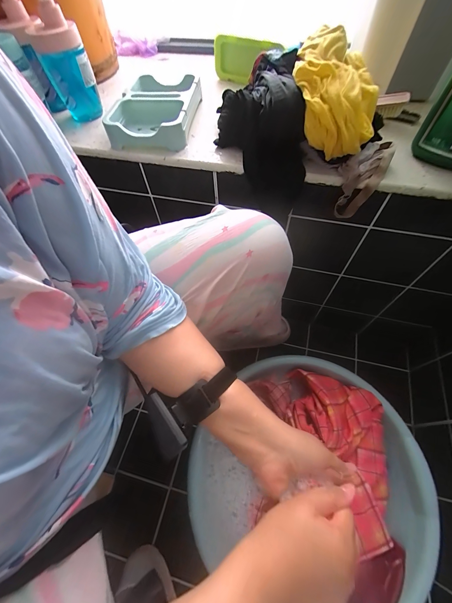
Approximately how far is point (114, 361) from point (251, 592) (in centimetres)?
25.3

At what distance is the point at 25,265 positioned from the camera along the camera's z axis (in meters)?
0.153

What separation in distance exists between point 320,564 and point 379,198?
0.474 metres

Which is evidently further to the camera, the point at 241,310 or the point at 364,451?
the point at 364,451

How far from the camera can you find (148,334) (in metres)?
0.280

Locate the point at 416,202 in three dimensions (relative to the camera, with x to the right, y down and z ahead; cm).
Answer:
(30.6, -15.9, 39.7)

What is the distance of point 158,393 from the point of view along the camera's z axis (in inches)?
11.75

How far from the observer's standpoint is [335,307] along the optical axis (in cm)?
70.8

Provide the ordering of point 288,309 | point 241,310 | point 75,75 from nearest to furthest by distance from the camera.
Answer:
point 241,310
point 75,75
point 288,309

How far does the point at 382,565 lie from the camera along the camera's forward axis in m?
0.426

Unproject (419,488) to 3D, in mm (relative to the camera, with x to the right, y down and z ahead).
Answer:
(358, 346, 459)

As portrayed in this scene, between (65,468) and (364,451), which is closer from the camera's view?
(65,468)

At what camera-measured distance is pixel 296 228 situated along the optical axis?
1.686 feet

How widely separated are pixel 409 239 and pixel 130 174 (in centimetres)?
54.8

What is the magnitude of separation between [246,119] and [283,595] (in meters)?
0.578

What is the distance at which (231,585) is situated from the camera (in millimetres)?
210

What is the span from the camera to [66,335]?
0.184 meters

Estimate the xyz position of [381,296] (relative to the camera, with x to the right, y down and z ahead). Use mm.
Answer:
(385, -13, 616)

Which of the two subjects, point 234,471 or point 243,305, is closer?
point 243,305

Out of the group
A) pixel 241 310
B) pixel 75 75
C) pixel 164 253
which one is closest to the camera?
pixel 164 253

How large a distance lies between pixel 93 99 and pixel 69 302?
0.540m

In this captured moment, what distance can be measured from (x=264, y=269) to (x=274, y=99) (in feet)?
0.820

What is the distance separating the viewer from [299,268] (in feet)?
1.990
